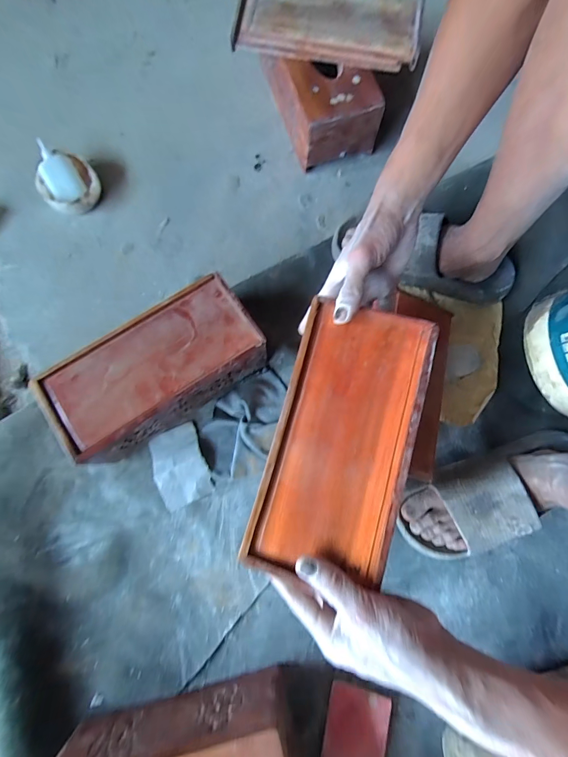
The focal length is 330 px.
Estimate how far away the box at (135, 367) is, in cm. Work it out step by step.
Edges: (54, 435), (250, 317)
Actual size ≈ 31.6 cm
Apparent size = √((250 − 54)² + (435 − 317)²) = 229 px
Distance = focal length × actual size ÷ apparent size = 330 × 31.6 ÷ 229 = 45.5 cm
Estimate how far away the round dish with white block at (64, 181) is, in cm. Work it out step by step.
Edges: (38, 138), (94, 208)
Actual size ≈ 14.9 cm
Apparent size = √((94 − 38)² + (208 − 138)²) = 90 px
Distance = focal length × actual size ÷ apparent size = 330 × 14.9 ÷ 90 = 54.6 cm
